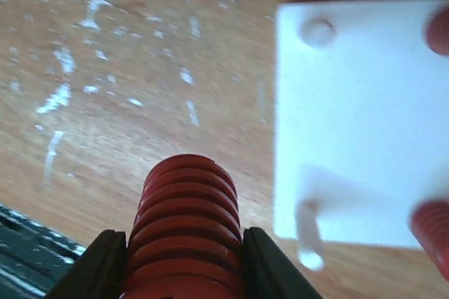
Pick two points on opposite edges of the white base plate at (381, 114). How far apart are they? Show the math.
Real size ≈ 15.8 cm
Edges: (379, 245), (383, 0)
Size in pixels = √((383 - 379)² + (245 - 0)²) = 245 px
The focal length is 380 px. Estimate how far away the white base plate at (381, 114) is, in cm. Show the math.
Depth = focal length · real size / size in pixels = 380 · 15.8 / 245 = 24.5 cm
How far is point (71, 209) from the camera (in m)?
0.32
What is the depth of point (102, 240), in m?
0.08
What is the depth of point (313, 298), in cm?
6.0
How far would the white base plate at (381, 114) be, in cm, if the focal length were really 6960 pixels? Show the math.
Depth = focal length · real size / size in pixels = 6960 · 15.8 / 245 = 448.8 cm
